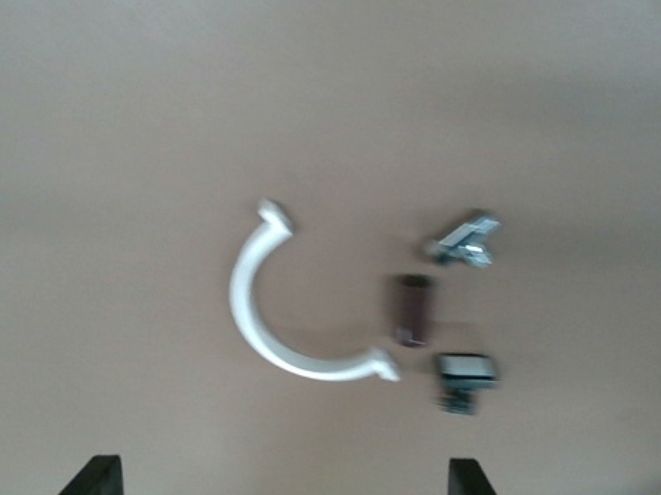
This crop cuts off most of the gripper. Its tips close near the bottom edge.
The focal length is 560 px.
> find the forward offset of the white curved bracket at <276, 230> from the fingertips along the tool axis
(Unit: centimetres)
31.4 centimetres
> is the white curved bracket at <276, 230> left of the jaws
Yes
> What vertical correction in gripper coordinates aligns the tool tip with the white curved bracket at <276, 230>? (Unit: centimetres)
Up: 7.7 centimetres
